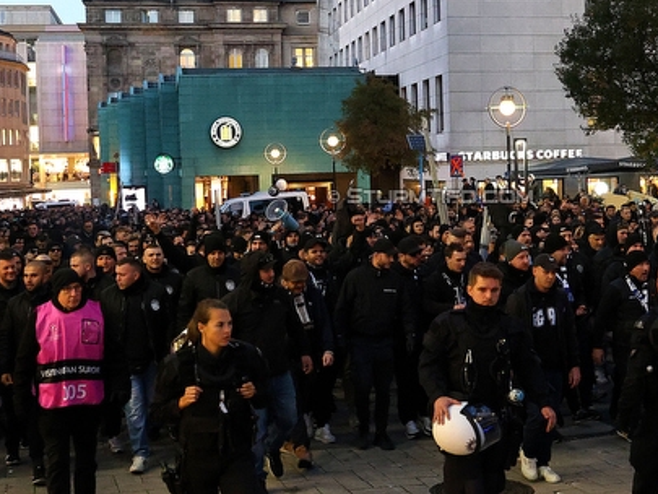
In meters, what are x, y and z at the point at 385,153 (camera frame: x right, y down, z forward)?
(2.44, -3.98, 48.98)

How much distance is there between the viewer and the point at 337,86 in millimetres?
62047

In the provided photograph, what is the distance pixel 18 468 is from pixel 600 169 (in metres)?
24.8

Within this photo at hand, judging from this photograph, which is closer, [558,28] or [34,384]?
[34,384]

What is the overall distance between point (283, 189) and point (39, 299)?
116ft

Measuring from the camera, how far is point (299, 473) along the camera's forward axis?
30.8 feet

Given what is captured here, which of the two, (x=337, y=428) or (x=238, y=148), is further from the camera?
(x=238, y=148)

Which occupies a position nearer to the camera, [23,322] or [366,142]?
[23,322]

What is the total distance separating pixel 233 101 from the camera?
61482 millimetres

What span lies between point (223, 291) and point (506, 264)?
2.57 meters

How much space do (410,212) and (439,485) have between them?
717 inches

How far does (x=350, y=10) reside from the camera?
74264 mm

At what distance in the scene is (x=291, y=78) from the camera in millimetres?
61872

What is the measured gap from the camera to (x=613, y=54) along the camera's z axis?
31340 millimetres

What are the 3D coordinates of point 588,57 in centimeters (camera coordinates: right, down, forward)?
(733, -534, 3189)

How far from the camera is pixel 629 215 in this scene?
20266 millimetres

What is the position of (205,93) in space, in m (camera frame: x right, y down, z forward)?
(-6.44, -8.10, 61.28)

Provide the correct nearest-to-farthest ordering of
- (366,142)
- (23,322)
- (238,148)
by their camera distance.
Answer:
(23,322) → (366,142) → (238,148)

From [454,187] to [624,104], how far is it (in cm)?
824

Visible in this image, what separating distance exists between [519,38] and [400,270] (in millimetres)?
41750

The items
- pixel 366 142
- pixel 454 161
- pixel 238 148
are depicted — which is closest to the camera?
pixel 454 161

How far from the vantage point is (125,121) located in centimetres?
7639

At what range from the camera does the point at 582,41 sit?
32134 mm
